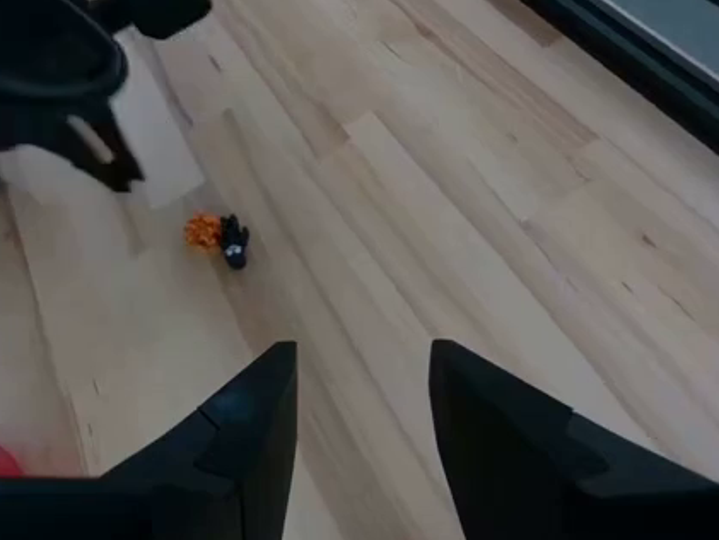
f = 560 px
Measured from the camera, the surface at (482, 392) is 8.4 centimetres away.
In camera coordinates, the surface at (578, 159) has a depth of 33.7 centimetres.
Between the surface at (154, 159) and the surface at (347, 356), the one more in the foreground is the surface at (347, 356).
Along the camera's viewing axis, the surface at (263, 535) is 7.3 centimetres out.
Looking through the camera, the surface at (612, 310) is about 29.3 centimetres away.
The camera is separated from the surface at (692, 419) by 26.4 centimetres.
